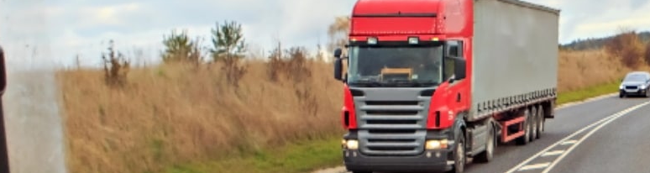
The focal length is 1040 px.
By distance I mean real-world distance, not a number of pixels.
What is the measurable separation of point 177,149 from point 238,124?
10.9ft

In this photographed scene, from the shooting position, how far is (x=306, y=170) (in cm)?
1950

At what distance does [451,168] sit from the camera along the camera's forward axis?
1757cm

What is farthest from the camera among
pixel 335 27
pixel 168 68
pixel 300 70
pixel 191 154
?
pixel 335 27

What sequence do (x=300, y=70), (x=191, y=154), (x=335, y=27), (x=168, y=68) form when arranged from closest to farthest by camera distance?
(x=191, y=154) → (x=168, y=68) → (x=300, y=70) → (x=335, y=27)

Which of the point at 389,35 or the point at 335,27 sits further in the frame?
the point at 335,27

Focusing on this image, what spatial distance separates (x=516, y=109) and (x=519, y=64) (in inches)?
43.7

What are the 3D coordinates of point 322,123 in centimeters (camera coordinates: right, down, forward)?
(-5, 92, 2573)

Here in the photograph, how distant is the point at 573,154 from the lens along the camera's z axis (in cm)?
2197

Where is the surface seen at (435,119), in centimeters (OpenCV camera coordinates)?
(183, 55, 1716)

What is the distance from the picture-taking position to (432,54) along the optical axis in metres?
17.5

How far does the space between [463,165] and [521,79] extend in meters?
5.92

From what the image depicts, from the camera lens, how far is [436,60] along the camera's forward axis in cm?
1748

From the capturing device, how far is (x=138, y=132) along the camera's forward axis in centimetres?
1837

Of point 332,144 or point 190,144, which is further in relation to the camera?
point 332,144

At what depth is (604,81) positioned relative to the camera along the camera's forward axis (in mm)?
69352

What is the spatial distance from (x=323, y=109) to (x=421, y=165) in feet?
32.5

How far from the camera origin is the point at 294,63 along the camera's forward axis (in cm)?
2910

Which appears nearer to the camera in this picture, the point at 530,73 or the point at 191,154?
the point at 191,154

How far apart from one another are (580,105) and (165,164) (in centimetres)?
3118

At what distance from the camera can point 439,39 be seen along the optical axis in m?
17.6

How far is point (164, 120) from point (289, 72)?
9001mm

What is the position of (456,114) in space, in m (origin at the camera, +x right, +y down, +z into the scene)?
(2.25, 0.48, 17.77)
